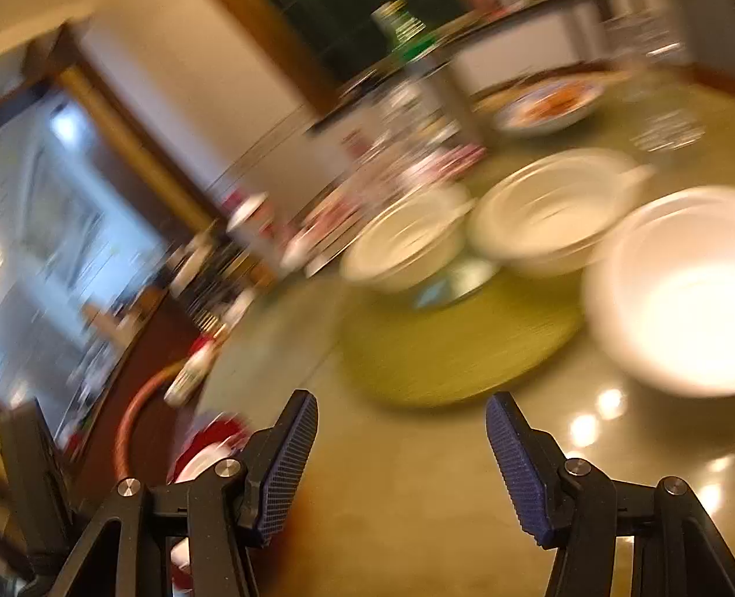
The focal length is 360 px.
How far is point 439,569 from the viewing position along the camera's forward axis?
19.7 cm

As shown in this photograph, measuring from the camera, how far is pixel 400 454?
0.951 feet

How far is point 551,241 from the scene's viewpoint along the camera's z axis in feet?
0.998

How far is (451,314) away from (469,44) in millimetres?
1506

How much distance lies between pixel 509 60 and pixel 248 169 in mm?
1488

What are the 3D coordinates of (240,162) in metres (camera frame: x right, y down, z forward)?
(-0.740, -0.776, 1.874)

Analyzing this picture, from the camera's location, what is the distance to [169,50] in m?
1.417

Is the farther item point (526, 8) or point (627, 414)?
point (526, 8)

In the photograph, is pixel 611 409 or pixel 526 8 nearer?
pixel 611 409

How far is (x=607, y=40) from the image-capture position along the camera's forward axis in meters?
0.833

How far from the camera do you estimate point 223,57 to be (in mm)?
1449

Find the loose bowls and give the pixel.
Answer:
[710,291]

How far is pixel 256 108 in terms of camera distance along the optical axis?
1.633m

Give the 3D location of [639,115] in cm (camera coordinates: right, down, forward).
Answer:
(38.4, -27.0, 35.6)

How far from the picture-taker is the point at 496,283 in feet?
1.071

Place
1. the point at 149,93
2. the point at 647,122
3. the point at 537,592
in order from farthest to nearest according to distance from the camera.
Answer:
the point at 149,93 → the point at 647,122 → the point at 537,592

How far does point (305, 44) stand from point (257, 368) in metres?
1.699

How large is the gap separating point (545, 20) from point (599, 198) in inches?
56.90
